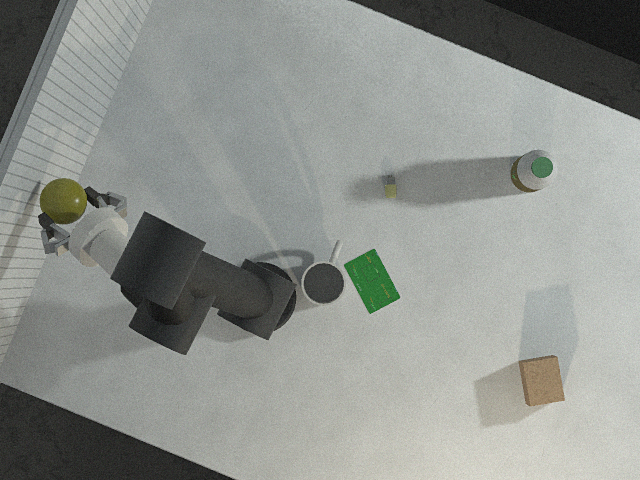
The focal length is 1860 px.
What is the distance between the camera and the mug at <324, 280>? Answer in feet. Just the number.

9.3

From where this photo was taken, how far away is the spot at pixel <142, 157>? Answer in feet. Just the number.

9.3

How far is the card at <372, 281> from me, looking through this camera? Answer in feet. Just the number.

9.3

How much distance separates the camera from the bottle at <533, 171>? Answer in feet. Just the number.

8.7

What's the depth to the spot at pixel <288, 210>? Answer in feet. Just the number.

9.3

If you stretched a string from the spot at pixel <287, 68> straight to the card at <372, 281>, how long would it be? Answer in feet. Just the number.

1.1

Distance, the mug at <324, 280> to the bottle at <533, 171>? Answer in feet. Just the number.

1.2

